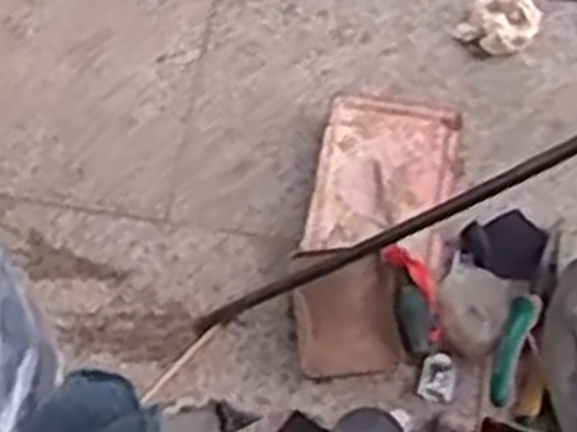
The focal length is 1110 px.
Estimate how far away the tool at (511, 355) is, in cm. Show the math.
Edge pixels: (531, 293), (494, 408)
Real size across the line of sight ≈ 10.1 cm
Size in pixels = √((531 - 494)² + (408 - 293)²) = 121 px
Distance from the camera = focal length · real size / size in pixels = 1110 · 10.1 / 121 = 92.7 cm
